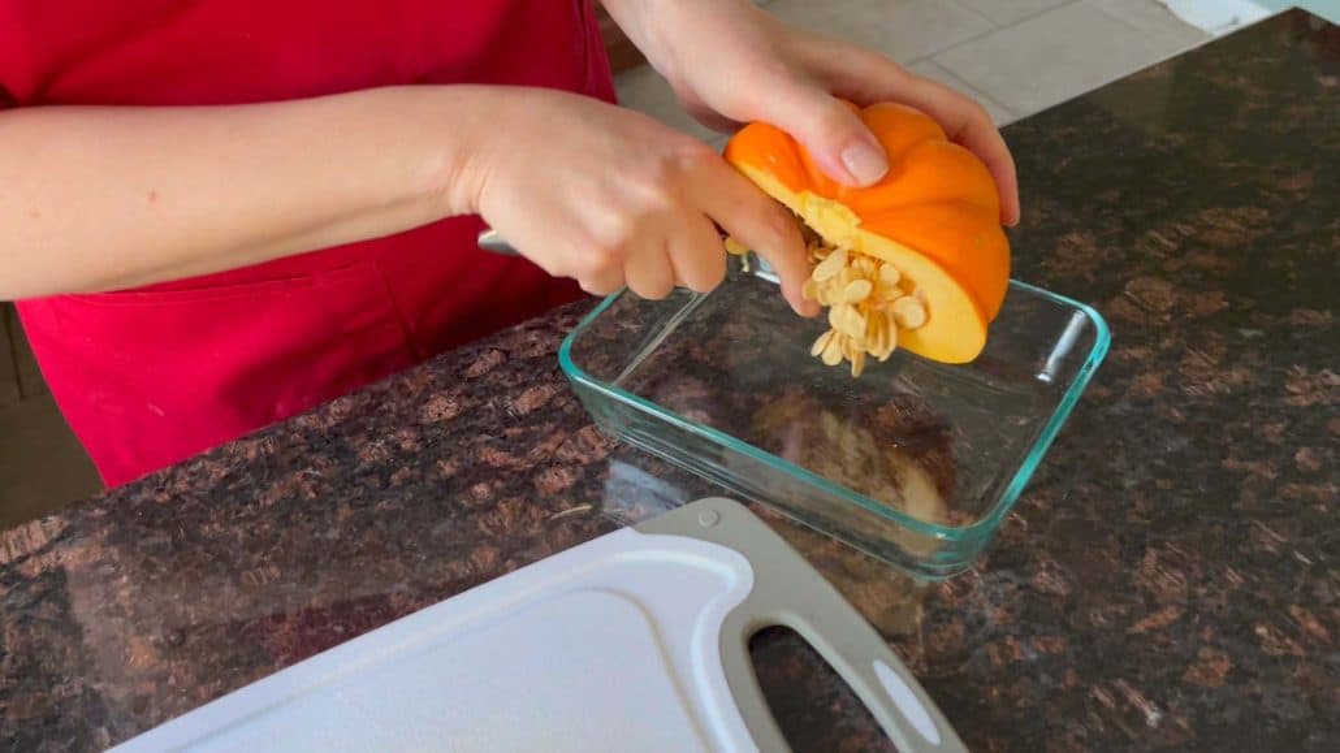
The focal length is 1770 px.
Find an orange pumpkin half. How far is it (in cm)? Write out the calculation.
Pixel: (902, 221)
Opposite edges: (750, 125), (1001, 302)
Apparent size = sqrt((1001 - 750)^2 + (302 - 125)^2) = 307 px
Real size ≈ 11.6 cm
Depth = focal length * real size / apparent size = 1770 * 11.6 / 307 = 66.9 cm
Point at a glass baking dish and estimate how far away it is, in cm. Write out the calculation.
Pixel: (833, 424)
Opposite edges: (563, 367), (1050, 440)
Apparent size = sqrt((1050 - 563)^2 + (440 - 367)^2) = 492 px
Real size ≈ 20.5 cm
Depth = focal length * real size / apparent size = 1770 * 20.5 / 492 = 73.8 cm
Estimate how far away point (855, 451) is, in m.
0.717
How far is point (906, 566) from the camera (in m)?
0.675
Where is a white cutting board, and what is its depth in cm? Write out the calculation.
Pixel: (579, 661)
Opposite edges: (124, 748), (860, 620)
Apparent size = sqrt((860 - 124)^2 + (748 - 620)^2) = 747 px
Real size ≈ 27.3 cm
Depth = focal length * real size / apparent size = 1770 * 27.3 / 747 = 64.7 cm
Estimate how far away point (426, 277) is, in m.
0.831
